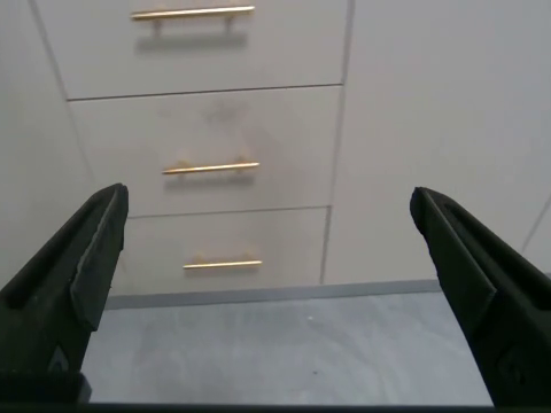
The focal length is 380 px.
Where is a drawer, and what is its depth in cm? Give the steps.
Location: (273, 47)
Edge pixels: (52, 49), (343, 49)
Size in the image = 343 - 52 = 291 px
Actual size ≈ 41.2 cm
Distance = focal length · actual size / size in the image = 380 · 41.2 / 291 = 53.8 cm
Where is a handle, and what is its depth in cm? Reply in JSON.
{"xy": [184, 168], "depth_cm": 65.7}
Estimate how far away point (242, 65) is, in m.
0.548
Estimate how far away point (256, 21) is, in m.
0.510
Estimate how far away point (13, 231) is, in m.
0.745
